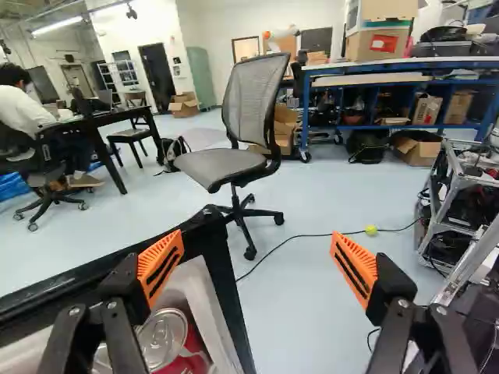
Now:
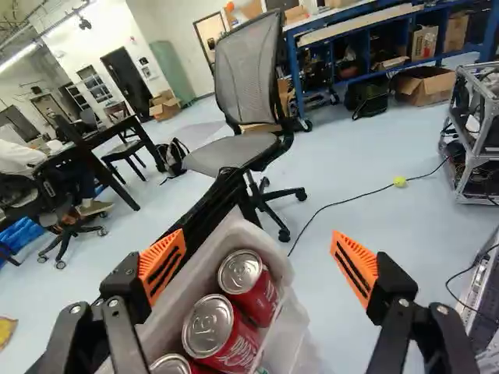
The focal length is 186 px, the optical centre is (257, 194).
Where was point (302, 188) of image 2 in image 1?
[281, 213]
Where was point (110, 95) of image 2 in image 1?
[137, 82]
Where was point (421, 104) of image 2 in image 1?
[414, 164]
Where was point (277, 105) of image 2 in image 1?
[270, 132]
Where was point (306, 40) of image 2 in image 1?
[321, 83]
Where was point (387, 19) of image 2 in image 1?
[395, 81]
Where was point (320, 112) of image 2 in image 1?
[322, 148]
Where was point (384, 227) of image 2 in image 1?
hidden
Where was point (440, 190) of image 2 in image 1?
[405, 247]
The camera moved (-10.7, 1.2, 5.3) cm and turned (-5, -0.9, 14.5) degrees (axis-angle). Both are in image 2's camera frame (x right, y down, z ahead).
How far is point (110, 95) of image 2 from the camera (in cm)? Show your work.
In image 1: (137, 82)
Lens distortion: small
With the camera's turn undone = (137, 82) rotated by (5, 0.9, -14.5) degrees = (108, 96)
Disparity in x = 108 - 110 = -2 px, too small to triangulate
Depth by eye ~ 617.1 cm
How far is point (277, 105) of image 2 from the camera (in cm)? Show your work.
In image 1: (270, 132)
Lens distortion: small
With the camera's turn undone = (270, 132) rotated by (5, 0.9, -14.5) degrees = (255, 112)
Disparity in x = 255 - 277 = -22 px
Pixels from centre = 255 - 257 = -2 px
Depth = (focal length * move right - pixels from centre * move ahead) / disparity = (186 * (-10.7) - (-2) * 5.3) / (-22) = (-1990.2 - (-10.6)) / (-22) = -1979.6 / (-22) = 90.0 cm
